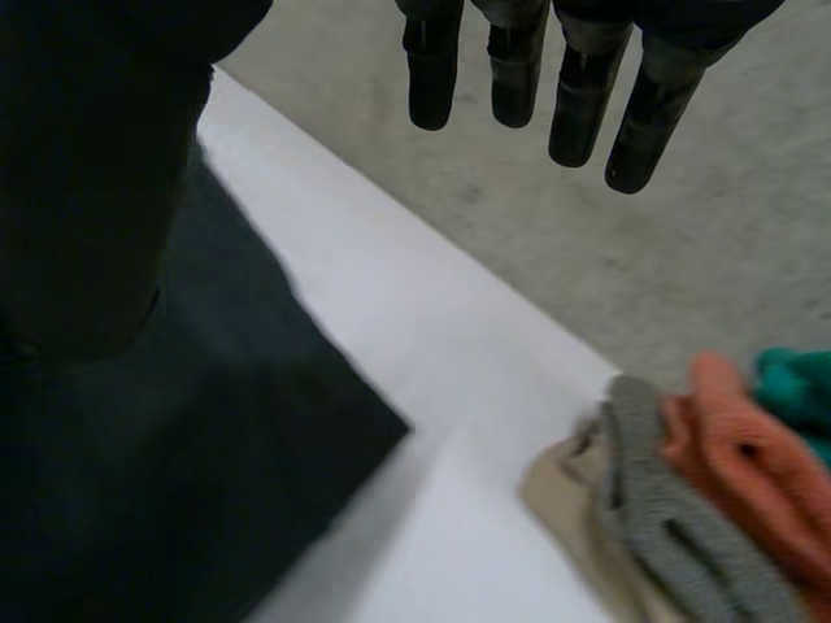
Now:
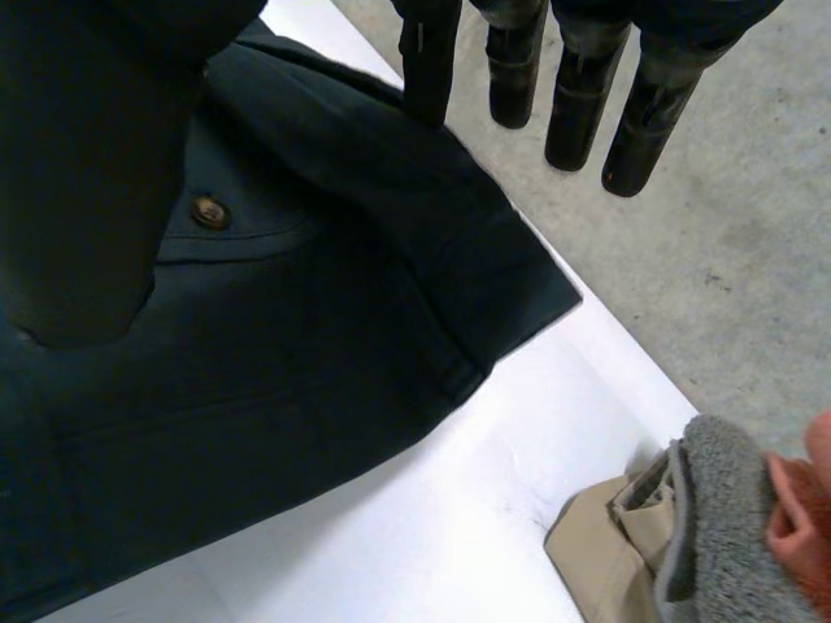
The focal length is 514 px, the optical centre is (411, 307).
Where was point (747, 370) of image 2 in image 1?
[653, 331]
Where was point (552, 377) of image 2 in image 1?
[500, 372]
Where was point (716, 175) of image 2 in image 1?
[593, 181]
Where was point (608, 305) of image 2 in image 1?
[534, 301]
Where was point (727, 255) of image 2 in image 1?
[617, 241]
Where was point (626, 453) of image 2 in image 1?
[570, 419]
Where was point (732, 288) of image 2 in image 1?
[629, 268]
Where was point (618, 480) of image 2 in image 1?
[566, 441]
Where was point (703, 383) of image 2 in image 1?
[622, 349]
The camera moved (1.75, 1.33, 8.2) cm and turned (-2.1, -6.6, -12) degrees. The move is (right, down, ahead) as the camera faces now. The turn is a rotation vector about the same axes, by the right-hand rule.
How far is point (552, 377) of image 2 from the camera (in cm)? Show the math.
Same point in image 1: (500, 372)
Lens distortion: small
Without the rotation = (500, 372) rotated by (2.1, 6.6, 12) degrees = (547, 378)
Parallax in x = 547 - 552 = -5 px, too small to triangulate
Estimated depth ~ 38.8 cm
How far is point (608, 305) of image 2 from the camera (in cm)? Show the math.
Same point in image 1: (534, 301)
Lens distortion: small
Without the rotation = (534, 301) rotated by (2.1, 6.6, 12) degrees = (599, 315)
Parallax in y = 315 - 305 = 10 px
Pixels from centre = 315 - 307 = 8 px
Depth = (focal length * move down - pixels from centre * move ahead) / parallax = (514 * 1.33 - 8 * 8.2) / 10 = (683.62 - 65.6) / 10 = 618.02 / 10 = 61.8 cm
